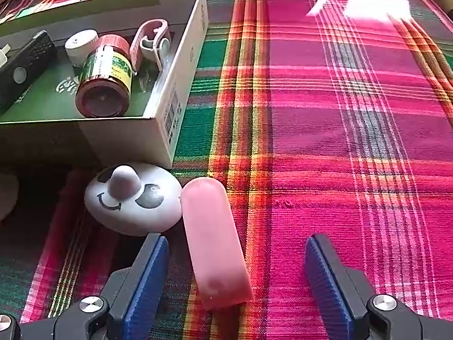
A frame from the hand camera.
If you use the green cardboard box seen at <42, 129> as a reference, is the pale pink rounded block seen at <219, 268> on the left or the right in the photo? -> right
Is the pale pink rounded block seen at <219, 268> broader than 3.5 cm? True or false? -> False.
is the pale pink rounded block seen at <219, 268> down or up from the green cardboard box seen at <42, 129> in the frame -> down
